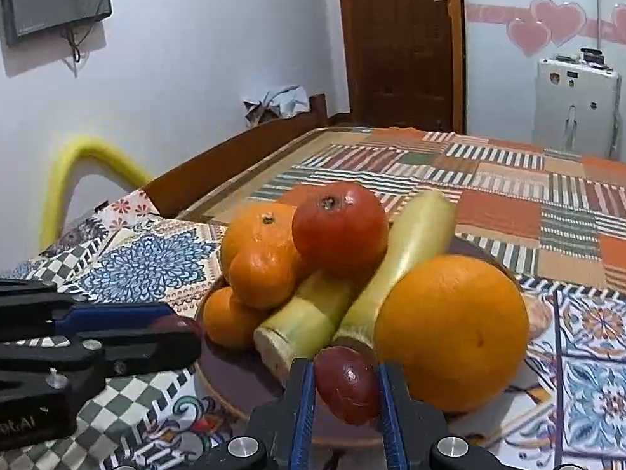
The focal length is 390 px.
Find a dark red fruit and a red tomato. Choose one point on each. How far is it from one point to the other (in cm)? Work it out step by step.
Dark red fruit: pixel (344, 376), depth ≈ 11.0 cm
Red tomato: pixel (340, 227), depth ≈ 18.3 cm
Gap across the image ≈ 5.2 cm
Depth gap = 18.3 - 11.0 = 7.3 cm
Distance = sqrt(gap across the image^2 + depth gap^2) = sqrt(5.2^2 + 7.3^2) = 9.0 cm
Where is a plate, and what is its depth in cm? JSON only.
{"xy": [231, 376], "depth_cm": 19.2}
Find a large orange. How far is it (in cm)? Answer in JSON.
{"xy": [453, 322], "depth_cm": 13.4}
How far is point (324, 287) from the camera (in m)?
0.204
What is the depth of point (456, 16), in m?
1.563
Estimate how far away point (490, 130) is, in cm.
187.9
